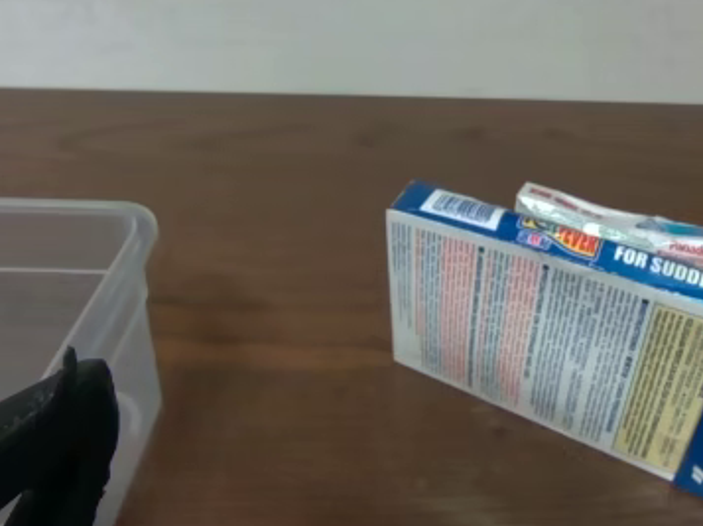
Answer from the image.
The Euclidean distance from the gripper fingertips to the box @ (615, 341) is 17cm.
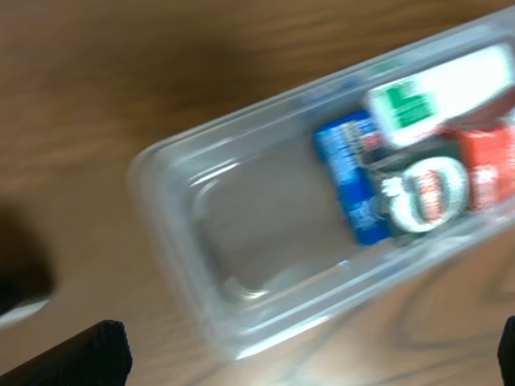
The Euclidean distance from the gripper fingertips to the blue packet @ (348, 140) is 23cm.
